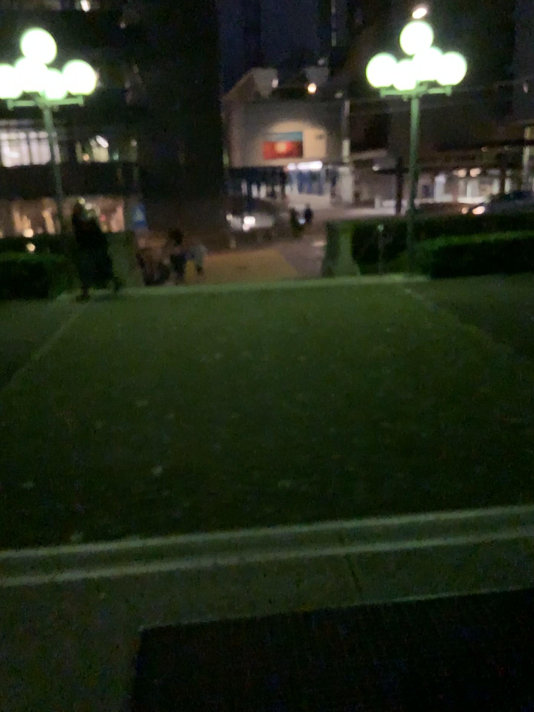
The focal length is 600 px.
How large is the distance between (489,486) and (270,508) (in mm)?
1341

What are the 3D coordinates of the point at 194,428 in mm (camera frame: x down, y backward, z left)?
(636, -4785, 564)

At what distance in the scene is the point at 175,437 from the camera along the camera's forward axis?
15.2 ft

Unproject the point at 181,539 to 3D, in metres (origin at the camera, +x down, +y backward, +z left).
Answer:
(0.85, -2.66, 0.38)

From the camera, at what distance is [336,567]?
2375 millimetres

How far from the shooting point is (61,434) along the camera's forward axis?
15.5 feet

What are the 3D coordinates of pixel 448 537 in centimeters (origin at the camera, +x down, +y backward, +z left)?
(80, -257, -78)

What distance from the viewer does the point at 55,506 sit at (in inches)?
145

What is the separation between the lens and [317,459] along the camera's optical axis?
4203 mm

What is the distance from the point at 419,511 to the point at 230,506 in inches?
43.5

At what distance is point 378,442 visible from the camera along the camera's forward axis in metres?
4.41

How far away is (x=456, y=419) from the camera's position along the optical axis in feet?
15.5

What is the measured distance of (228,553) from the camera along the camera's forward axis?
8.19 feet

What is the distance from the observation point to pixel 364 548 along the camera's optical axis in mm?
2514
